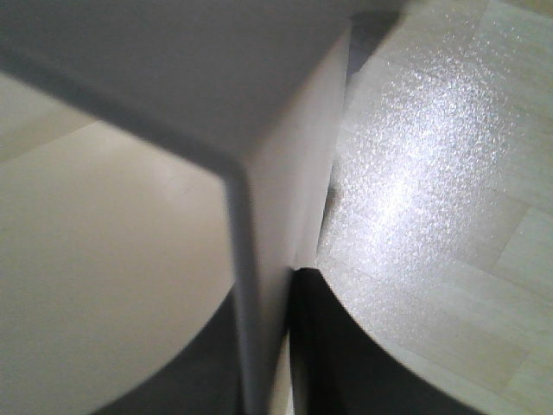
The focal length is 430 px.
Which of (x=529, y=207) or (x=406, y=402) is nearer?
(x=406, y=402)

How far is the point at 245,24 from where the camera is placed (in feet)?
0.391

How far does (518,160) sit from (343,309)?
661mm

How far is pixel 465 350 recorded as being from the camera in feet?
2.406

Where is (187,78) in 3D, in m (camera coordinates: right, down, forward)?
(-0.013, -0.017, 0.064)

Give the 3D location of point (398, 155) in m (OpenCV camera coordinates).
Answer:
(0.200, -0.063, 0.706)

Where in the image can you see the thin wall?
[260, 286]

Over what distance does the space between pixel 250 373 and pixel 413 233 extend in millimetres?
673

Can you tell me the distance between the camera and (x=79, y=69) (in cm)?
5.4

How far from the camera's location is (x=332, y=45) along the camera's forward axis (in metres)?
0.127

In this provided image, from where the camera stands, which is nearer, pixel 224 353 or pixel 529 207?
pixel 224 353

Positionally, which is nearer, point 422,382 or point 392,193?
point 422,382

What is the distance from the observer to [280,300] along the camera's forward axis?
3.41 inches

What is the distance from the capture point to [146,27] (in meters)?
0.078

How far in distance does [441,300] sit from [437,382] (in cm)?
15.5

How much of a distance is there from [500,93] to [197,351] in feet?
2.278

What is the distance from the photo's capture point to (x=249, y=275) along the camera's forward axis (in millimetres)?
105

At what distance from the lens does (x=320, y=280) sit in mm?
108
